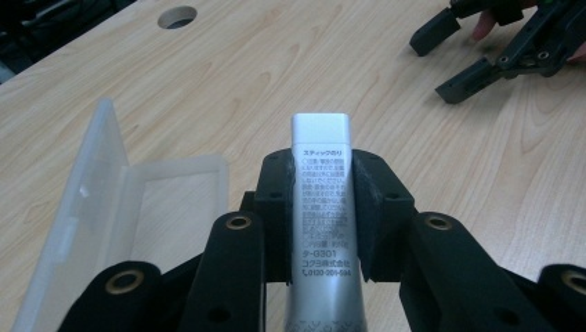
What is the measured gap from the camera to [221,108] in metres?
0.275

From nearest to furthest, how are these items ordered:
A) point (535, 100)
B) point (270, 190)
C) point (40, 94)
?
point (270, 190)
point (535, 100)
point (40, 94)

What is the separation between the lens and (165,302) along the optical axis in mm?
63

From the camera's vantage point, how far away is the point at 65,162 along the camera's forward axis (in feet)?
0.853

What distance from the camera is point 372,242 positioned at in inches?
3.09

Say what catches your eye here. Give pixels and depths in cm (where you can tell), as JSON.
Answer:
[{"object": "silver glue stick", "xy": [321, 208], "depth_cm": 9.1}, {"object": "clear plastic case", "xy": [130, 208]}]

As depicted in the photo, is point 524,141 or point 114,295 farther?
point 524,141

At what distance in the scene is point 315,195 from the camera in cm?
9.3

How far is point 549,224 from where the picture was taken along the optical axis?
188 millimetres

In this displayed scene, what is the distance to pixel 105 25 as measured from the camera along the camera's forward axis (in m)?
0.380

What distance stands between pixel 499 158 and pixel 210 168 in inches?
8.52

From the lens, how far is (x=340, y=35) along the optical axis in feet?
1.033

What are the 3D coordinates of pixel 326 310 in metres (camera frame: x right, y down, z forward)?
(0.009, 0.039, 0.081)

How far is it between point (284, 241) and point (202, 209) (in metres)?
0.156

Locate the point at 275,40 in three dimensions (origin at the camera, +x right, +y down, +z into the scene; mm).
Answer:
(-19, -135, 322)

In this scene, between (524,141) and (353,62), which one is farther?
(353,62)

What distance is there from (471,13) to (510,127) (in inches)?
4.11

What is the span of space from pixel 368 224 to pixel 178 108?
0.812ft
